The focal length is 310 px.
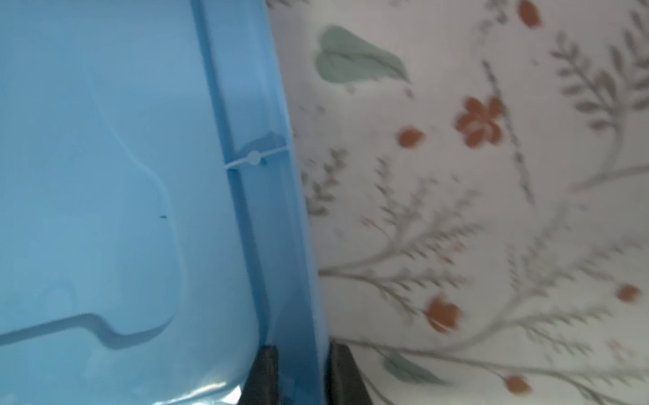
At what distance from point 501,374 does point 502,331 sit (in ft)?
0.04

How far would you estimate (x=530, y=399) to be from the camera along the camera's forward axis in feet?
0.35

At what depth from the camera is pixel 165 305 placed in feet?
0.32

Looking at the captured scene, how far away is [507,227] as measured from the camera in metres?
0.10

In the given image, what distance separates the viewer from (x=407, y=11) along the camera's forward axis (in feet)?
0.34

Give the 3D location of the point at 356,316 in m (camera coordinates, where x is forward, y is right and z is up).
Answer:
(0.105, 0.010, -0.035)

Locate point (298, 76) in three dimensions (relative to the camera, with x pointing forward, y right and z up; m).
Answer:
(0.102, -0.009, 0.040)

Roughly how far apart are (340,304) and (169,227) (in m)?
0.06

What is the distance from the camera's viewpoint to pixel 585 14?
10.4 centimetres

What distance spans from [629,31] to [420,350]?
11.8 centimetres

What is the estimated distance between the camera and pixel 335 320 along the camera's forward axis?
4.11 inches

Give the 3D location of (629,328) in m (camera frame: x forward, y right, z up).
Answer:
(0.107, 0.096, -0.037)

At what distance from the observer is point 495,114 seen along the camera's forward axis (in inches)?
4.09

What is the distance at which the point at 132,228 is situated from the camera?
9.4cm

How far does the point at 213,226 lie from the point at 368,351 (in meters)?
0.06

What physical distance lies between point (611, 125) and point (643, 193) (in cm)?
2.3

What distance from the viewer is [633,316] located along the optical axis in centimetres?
10.7

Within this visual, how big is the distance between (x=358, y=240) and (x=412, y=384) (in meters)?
0.05
